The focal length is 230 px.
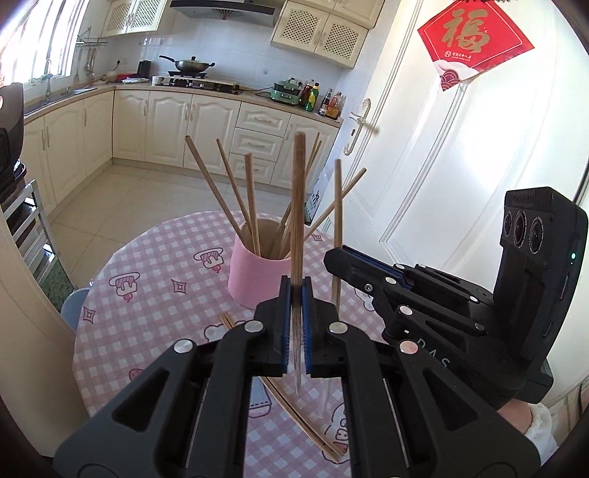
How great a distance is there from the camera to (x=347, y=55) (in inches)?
60.68

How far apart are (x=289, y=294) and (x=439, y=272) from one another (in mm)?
124

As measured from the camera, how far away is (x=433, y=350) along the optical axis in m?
0.07

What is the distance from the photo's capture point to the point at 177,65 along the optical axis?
1392 millimetres

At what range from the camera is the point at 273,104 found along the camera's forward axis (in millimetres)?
1571

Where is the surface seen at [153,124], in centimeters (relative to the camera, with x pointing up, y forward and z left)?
(86.2, 149.2, 119.9)

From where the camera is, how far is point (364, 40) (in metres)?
1.44

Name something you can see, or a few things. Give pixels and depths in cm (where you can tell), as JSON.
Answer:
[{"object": "pink cup", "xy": [257, 279], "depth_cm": 27.2}, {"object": "round table", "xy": [147, 294], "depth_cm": 26.3}, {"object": "white door", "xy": [441, 165], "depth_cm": 47.1}, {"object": "wooden chopstick", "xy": [297, 206]}]

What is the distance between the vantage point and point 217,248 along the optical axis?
38.2 centimetres

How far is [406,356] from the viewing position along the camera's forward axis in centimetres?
6.0

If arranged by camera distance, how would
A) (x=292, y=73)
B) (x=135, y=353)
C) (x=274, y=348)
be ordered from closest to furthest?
1. (x=274, y=348)
2. (x=135, y=353)
3. (x=292, y=73)

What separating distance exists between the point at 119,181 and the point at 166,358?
80.86 inches

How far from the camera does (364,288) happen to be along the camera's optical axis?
0.13m

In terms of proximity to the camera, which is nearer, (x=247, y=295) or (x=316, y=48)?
(x=247, y=295)

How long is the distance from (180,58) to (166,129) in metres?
0.85

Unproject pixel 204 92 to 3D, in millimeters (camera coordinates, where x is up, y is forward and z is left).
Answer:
(1036, 1424, 711)

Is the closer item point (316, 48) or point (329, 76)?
point (316, 48)

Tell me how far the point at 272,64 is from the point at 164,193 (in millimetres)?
1538
